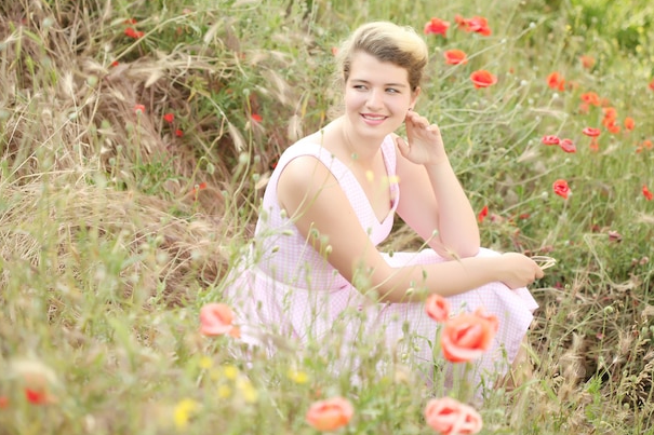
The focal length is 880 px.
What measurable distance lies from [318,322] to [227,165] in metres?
1.34

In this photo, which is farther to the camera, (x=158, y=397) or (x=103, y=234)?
(x=103, y=234)

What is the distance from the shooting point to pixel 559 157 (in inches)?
166

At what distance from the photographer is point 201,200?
3481mm

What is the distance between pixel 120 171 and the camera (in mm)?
2877

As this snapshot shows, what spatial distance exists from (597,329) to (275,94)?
158 centimetres

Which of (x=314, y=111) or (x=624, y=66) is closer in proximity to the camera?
(x=314, y=111)

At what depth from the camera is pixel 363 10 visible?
4.27 meters

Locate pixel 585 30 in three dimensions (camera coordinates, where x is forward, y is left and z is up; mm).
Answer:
(5521, -1613, 1168)

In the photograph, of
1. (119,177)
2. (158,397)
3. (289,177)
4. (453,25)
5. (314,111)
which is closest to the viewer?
(158,397)

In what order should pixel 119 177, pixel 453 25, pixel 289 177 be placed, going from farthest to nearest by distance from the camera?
pixel 453 25
pixel 119 177
pixel 289 177

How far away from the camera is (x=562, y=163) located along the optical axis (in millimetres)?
3994

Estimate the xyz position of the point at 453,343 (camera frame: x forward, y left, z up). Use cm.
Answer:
(162, -23, -23)

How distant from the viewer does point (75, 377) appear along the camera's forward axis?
5.44 feet

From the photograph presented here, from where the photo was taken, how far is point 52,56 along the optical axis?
349 cm

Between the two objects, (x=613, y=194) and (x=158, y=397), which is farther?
(x=613, y=194)

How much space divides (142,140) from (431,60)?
4.76 feet

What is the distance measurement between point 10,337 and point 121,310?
2.57ft

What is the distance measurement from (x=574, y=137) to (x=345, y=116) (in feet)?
6.66

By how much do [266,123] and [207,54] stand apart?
1.26ft

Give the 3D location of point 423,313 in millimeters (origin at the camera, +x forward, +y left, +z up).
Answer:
(2642, -288, -288)

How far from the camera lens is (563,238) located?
3.74 meters

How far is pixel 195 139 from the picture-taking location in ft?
12.1
